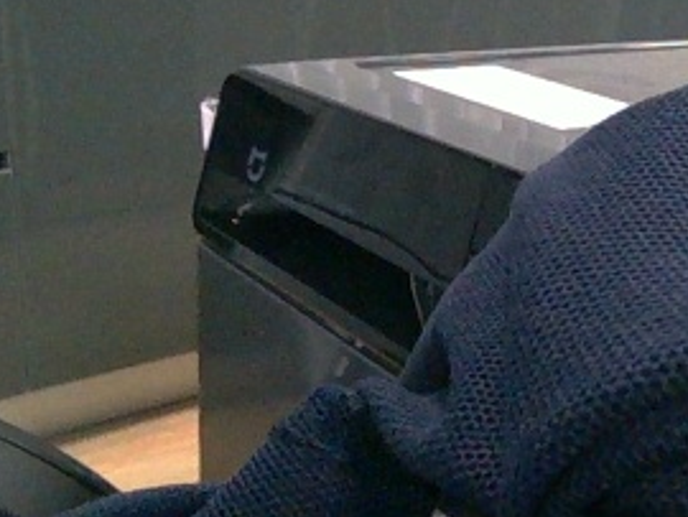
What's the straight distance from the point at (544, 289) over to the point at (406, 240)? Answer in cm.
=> Roughly 33.5 centimetres
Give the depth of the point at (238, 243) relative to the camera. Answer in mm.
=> Roughly 516 millimetres
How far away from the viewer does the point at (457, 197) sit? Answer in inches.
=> Roughly 15.4 inches
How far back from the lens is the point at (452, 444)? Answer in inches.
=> Roughly 3.2 inches
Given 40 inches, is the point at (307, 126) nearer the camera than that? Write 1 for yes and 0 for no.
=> 1
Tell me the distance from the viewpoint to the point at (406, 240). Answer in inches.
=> Roughly 16.4 inches
